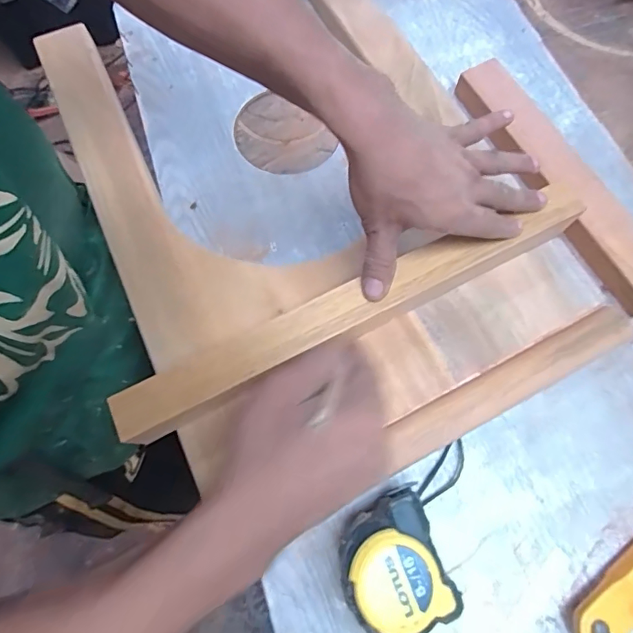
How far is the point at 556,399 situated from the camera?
41.5 cm

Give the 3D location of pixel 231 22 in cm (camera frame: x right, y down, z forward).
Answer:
(-4.9, -17.1, 25.5)

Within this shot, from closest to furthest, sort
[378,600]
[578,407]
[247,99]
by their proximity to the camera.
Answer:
[378,600]
[578,407]
[247,99]

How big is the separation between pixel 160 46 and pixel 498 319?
1.623ft

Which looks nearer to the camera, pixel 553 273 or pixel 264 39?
pixel 264 39

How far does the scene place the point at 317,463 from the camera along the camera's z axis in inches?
10.15

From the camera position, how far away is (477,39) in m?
0.531

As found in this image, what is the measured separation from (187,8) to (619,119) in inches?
19.13

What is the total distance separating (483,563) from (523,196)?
0.941 ft

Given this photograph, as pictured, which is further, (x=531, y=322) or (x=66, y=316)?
(x=531, y=322)

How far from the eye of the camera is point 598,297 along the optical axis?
40.6 cm

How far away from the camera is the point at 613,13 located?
547 mm

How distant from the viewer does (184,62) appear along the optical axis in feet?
1.726

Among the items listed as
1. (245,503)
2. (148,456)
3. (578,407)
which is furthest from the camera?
(148,456)

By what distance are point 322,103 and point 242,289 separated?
19.0cm

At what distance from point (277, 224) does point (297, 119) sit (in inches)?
5.43

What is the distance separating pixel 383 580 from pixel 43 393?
0.297 meters

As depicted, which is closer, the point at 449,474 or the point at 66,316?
the point at 66,316

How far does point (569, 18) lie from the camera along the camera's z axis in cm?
54.3

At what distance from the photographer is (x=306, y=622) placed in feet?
1.235

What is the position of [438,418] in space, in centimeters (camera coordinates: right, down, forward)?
(9.8, 7.9, 38.5)

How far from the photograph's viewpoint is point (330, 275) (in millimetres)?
417

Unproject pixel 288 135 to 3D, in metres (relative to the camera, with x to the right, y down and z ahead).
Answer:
(-0.031, -0.204, 0.504)
